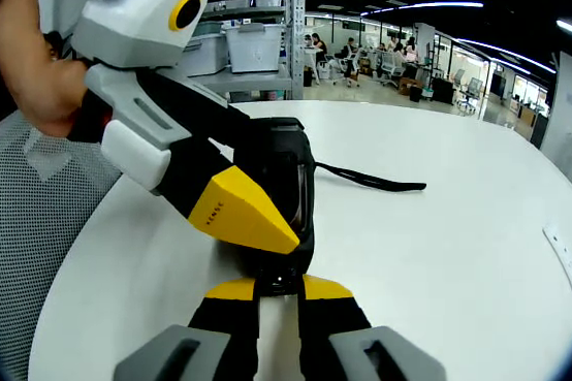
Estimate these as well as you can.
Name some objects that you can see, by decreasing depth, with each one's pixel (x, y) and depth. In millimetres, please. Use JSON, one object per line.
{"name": "white office chair", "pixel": [337, 66], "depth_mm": 4017}
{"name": "white office chair", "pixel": [391, 66], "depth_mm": 4007}
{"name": "white office chair", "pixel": [340, 65], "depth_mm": 4003}
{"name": "cardboard box", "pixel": [405, 84], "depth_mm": 3665}
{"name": "gray metal shelf", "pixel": [248, 12], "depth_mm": 1657}
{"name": "gray plastic storage bin", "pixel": [207, 54], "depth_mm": 991}
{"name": "gray plastic storage bin", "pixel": [253, 46], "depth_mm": 951}
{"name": "gray metal shelf", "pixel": [224, 81], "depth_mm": 921}

